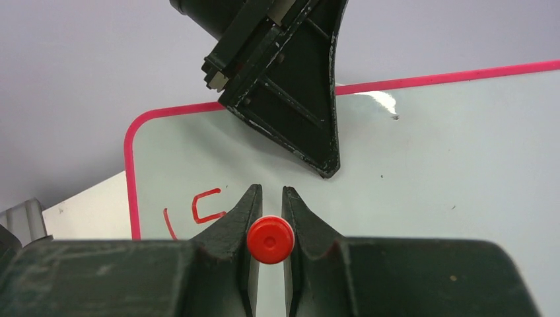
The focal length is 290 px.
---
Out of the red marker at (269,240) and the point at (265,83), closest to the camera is the red marker at (269,240).
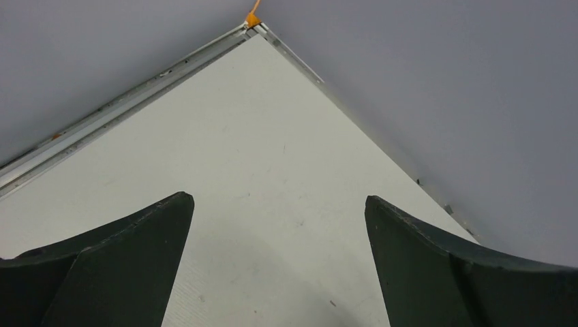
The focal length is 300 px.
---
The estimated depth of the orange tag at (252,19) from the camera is 0.648m.
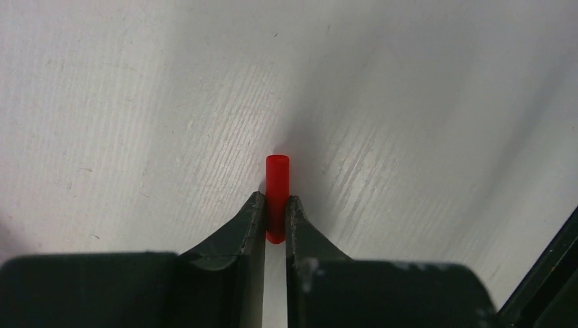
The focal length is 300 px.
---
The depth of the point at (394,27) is 0.124m.
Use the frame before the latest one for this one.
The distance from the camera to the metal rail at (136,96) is 0.442m.
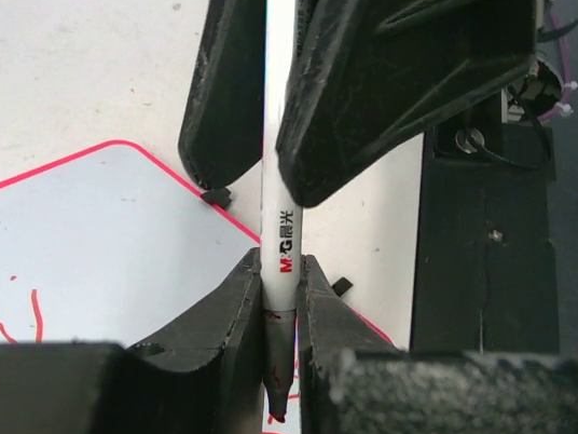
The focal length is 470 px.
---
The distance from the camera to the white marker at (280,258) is 0.115m.
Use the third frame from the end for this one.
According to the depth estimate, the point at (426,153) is 0.667m from the camera.
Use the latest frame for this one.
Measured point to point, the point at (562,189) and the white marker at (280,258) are 0.457m apart.
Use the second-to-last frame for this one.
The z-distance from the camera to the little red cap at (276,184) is 0.130m.
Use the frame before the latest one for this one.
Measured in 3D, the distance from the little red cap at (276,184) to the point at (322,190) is 0.026m.
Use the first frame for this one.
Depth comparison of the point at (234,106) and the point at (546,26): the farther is the point at (546,26).
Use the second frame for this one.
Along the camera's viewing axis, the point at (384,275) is 0.120m out.
